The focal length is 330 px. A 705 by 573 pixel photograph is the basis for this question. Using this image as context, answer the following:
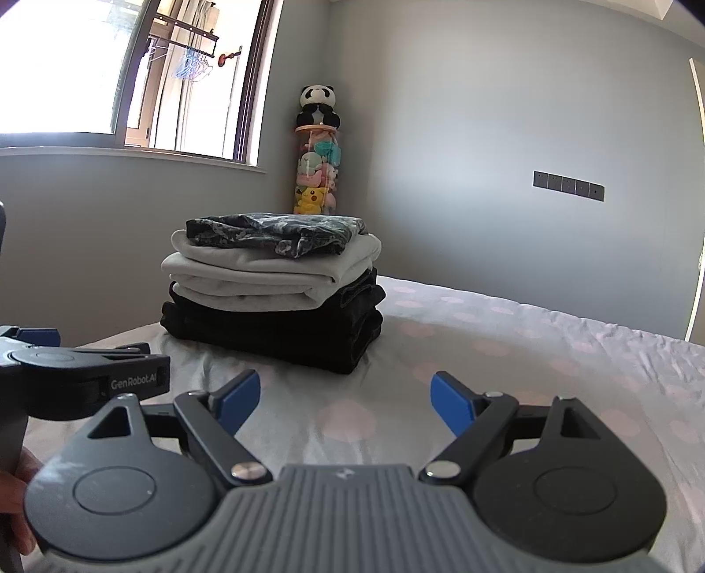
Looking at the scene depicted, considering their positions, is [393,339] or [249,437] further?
[393,339]

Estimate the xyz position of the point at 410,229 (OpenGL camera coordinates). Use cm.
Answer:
(35.9, 39.6, -190.7)

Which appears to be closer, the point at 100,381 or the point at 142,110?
the point at 100,381

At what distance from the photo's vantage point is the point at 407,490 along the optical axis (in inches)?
1.98

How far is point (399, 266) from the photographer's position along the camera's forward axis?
77.52 inches

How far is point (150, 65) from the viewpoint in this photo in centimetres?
187.0

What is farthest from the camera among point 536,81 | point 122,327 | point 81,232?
point 536,81

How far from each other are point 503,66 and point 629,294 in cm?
150.2

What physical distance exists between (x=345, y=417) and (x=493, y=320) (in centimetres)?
54.8

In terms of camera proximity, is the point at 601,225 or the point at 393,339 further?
the point at 601,225

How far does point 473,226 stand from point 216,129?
2.115 meters

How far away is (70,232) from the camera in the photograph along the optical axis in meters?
0.870

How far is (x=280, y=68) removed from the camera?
64.46 inches

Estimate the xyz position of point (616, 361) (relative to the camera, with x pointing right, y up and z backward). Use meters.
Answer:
(0.602, -0.146, -0.553)

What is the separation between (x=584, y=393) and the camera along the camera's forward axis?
419mm

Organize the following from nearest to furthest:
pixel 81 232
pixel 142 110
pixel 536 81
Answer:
pixel 81 232, pixel 536 81, pixel 142 110

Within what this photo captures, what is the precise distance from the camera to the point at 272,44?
151.1cm

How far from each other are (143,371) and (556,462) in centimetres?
16.1

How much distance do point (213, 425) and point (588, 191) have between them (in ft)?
6.509

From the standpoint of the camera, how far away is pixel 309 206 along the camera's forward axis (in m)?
1.926

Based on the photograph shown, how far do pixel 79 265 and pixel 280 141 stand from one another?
1347 millimetres

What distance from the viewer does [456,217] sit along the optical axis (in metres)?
1.773

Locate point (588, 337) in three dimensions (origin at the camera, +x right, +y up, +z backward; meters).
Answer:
(0.627, -0.108, -0.696)
